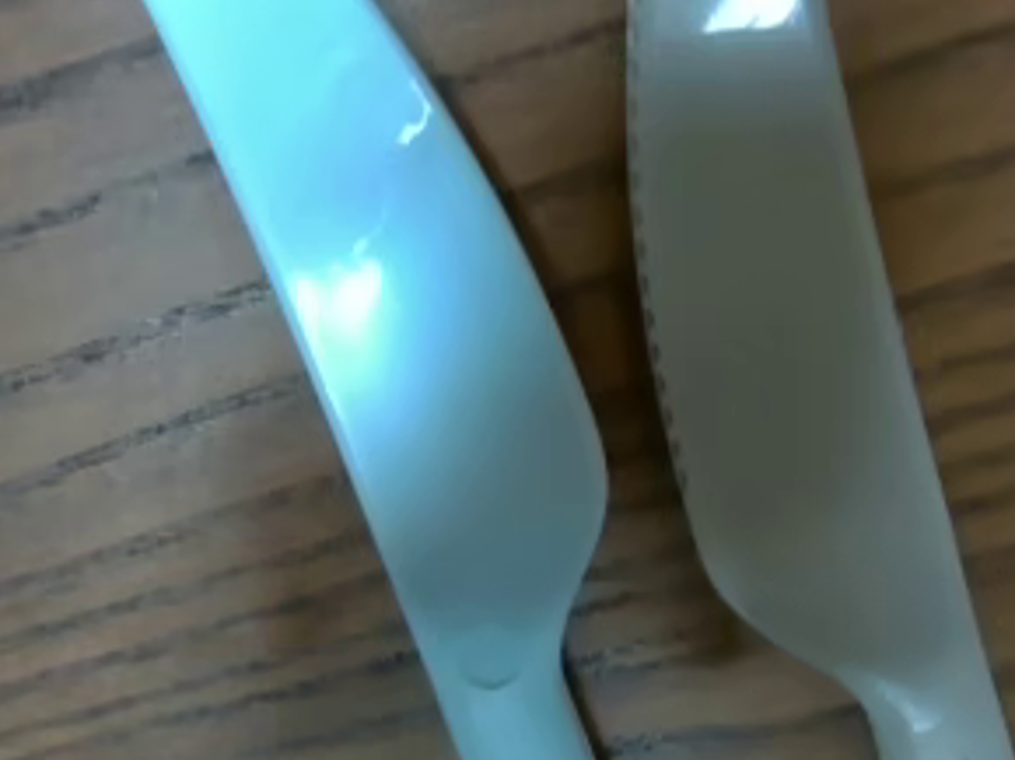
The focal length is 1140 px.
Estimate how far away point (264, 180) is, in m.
0.097
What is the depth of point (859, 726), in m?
0.118
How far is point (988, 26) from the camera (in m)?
0.097
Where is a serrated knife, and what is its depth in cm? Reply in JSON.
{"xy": [778, 344], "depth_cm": 10.2}
